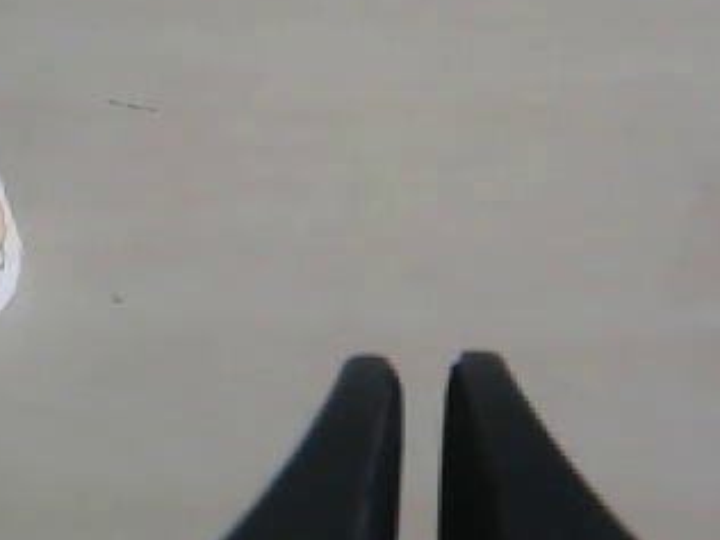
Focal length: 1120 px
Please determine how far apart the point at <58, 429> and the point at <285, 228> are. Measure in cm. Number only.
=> 11
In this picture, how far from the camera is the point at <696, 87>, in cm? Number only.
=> 48
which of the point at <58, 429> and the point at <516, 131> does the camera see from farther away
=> point at <516, 131>
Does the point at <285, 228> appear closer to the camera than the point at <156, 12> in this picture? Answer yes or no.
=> Yes
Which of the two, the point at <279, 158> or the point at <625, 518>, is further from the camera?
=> point at <279, 158>
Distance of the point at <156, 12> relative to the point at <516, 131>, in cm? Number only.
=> 19
